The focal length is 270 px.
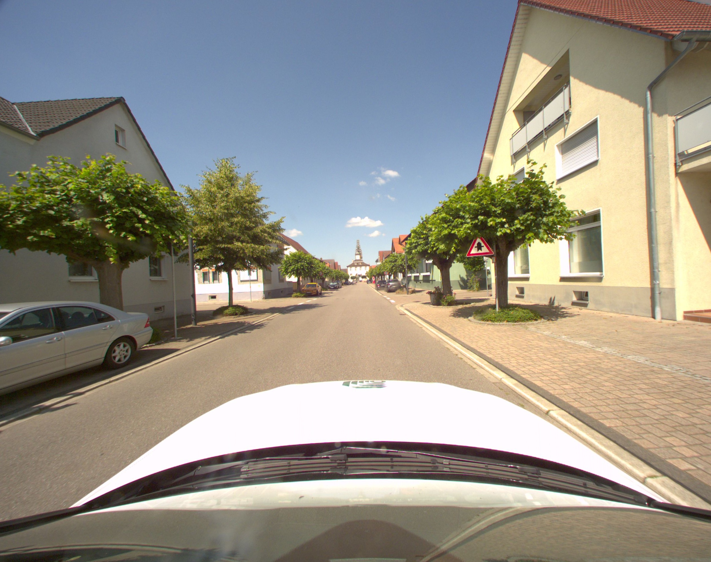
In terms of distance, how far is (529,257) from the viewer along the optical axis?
39.6ft

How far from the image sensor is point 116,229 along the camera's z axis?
7.03 meters

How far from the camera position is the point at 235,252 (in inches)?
535

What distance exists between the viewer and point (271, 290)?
30.3 meters

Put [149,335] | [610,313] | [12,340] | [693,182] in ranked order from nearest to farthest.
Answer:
[12,340], [149,335], [693,182], [610,313]

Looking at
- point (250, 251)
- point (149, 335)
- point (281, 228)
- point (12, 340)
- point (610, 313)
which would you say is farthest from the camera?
point (281, 228)

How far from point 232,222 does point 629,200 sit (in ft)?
49.7

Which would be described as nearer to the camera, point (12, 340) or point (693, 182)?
point (12, 340)

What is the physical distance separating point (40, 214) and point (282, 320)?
298 inches

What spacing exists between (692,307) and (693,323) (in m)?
0.82

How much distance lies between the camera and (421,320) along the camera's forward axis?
32.3ft

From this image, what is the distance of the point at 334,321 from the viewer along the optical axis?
33.3 ft

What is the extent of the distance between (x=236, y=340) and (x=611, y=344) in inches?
350

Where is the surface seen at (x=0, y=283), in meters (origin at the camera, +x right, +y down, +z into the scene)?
(-10.07, 0.11, 7.45)

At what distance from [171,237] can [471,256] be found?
8817 millimetres

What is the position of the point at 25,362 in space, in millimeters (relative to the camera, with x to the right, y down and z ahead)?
(-4841, 1179, 3848)

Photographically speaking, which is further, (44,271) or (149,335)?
(44,271)

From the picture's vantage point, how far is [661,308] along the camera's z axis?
6.83m

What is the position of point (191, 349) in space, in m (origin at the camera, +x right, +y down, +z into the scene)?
(-4.36, 1.78, 6.86)

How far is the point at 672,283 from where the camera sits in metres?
6.65

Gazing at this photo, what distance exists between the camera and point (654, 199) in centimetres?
690

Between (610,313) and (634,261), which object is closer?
(634,261)

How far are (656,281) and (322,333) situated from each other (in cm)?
896
